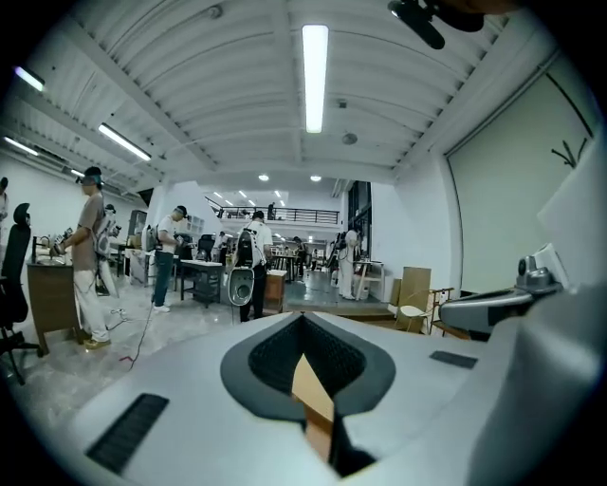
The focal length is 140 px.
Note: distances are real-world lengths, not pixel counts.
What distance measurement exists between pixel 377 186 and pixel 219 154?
3.759m

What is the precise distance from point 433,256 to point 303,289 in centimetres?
269.4

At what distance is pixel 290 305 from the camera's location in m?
2.304

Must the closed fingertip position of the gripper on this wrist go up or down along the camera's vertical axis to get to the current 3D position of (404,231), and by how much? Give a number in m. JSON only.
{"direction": "up", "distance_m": 0.262}

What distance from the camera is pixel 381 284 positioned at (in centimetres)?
249.8

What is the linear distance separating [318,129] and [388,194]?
226.1cm

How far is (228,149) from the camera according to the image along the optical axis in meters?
2.240

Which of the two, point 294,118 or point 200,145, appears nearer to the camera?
point 294,118

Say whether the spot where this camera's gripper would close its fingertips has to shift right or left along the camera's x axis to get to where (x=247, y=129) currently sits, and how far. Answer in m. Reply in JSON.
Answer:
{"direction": "left", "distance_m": 0.842}

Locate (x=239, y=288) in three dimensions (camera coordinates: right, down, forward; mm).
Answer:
(-769, 561, 1649)

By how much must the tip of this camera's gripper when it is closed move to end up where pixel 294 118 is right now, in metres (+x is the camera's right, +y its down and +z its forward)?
(-0.099, -1.601, 1.346)

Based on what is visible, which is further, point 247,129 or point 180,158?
point 180,158

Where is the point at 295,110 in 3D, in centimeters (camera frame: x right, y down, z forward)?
(-7.6, -156.2, 134.3)

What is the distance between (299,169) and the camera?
254.3 cm

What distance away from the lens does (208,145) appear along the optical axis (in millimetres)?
2065

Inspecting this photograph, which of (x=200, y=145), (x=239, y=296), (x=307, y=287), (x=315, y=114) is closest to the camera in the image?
(x=315, y=114)

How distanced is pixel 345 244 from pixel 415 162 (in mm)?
1990

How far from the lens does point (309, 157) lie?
246.9cm

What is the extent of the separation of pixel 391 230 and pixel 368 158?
4.988ft

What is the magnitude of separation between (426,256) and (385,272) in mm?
1186

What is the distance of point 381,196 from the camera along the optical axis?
10.435ft

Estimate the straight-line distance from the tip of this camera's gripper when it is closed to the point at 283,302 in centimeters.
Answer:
251.6

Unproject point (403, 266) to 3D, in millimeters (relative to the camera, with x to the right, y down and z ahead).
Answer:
(1799, 419, 2220)

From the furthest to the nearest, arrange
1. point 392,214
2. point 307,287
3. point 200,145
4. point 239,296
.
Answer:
point 307,287, point 392,214, point 200,145, point 239,296

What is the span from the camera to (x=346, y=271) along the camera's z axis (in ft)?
9.158

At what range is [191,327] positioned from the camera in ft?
4.692

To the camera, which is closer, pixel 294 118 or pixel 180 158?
pixel 294 118
